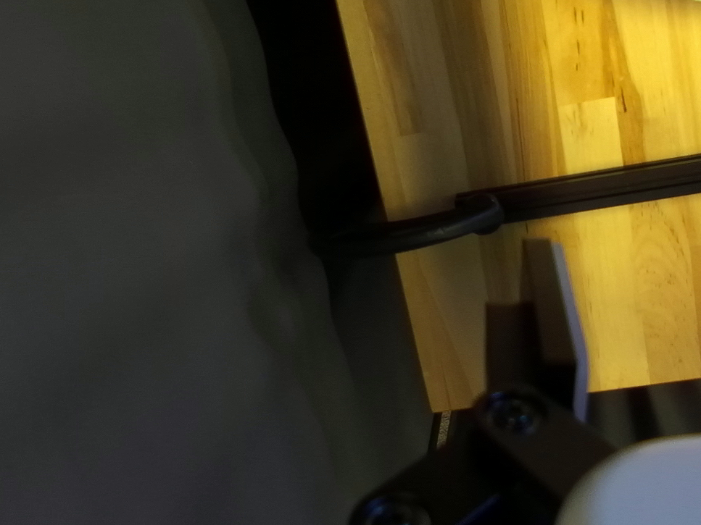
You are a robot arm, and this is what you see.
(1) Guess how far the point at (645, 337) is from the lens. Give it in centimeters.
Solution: It's about 49.5 centimeters away.
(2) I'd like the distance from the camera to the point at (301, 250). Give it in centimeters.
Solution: About 61.3 centimeters.
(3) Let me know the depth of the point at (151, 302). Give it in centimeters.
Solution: The point at (151, 302) sits about 42.9 centimeters away.
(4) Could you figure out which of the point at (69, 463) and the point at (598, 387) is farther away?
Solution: The point at (598, 387) is farther.
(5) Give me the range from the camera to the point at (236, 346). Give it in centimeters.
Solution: 50.4 centimeters or so.
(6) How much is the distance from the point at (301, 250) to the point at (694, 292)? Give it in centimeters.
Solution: Best guess: 29.4 centimeters.
